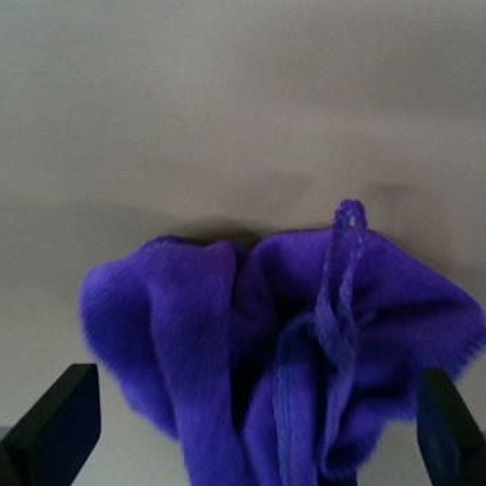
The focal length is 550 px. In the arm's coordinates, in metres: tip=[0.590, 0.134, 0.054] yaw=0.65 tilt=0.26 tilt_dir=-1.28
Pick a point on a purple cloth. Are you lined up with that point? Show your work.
Purple cloth: at (273, 354)
Going straight down, the gripper lands at: (274, 329)
Offset right in the picture ≈ 0.000 m
Offset up in the picture ≈ -0.007 m
Picture right, in the arm's axes = (cos(yaw), sin(yaw)) = (cos(0.65), sin(0.65)) = (0.796, 0.605)
Picture up, in the arm's axes = (-sin(yaw), cos(yaw)) = (-0.605, 0.796)
Move = offset right · picture right + offset up · picture up = 0.000 · (0.796, 0.605) + (-0.007) · (-0.605, 0.796) = (0.004, -0.006) m
Target = tip + move = (0.590, 0.134) + (0.004, -0.006) = (0.594, 0.128) m
Distance to move = √(0.004² + (-0.006)²) = 0.007 m
Lined up (within 0.02 m)? 0.007 < 0.02, so yes
